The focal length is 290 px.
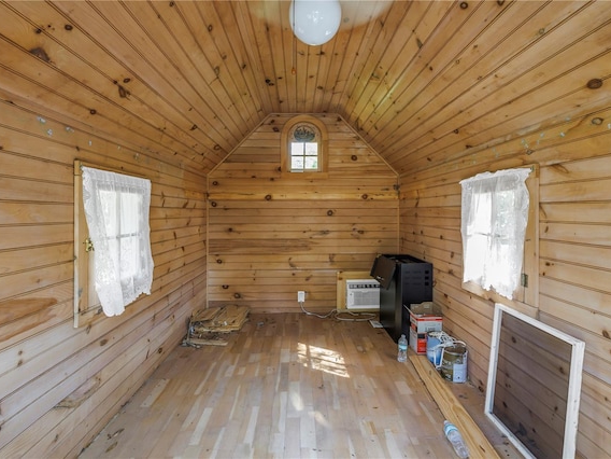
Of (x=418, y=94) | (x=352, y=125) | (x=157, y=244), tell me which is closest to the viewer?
(x=418, y=94)

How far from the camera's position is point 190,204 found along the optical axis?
3741 mm

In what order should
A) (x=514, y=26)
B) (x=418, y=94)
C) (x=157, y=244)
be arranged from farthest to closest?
(x=157, y=244), (x=418, y=94), (x=514, y=26)

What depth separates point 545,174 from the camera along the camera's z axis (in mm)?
1759

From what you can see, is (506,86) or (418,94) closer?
(506,86)

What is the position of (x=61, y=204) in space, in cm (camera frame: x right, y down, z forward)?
(-137, -14, 171)

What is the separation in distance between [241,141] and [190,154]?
40.8 inches

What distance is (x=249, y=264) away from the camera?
14.3 feet

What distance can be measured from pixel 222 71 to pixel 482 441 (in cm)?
316

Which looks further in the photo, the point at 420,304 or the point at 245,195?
the point at 245,195

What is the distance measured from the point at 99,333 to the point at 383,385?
2236 mm

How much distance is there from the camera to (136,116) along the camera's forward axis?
6.95 ft

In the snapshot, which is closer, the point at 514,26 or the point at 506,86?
the point at 514,26

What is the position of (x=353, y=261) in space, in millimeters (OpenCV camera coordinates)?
(724, 475, 4380)

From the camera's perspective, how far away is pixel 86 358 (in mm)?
1919

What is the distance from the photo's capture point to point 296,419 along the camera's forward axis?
7.01 ft

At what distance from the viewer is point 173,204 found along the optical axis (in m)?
3.23

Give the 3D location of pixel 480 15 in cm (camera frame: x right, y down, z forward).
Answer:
(86, -104, 141)

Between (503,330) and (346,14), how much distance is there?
8.02ft

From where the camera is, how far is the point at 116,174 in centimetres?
214

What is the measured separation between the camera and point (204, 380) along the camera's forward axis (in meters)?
2.67

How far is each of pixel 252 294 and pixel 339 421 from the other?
2.52 m

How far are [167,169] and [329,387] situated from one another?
2595mm
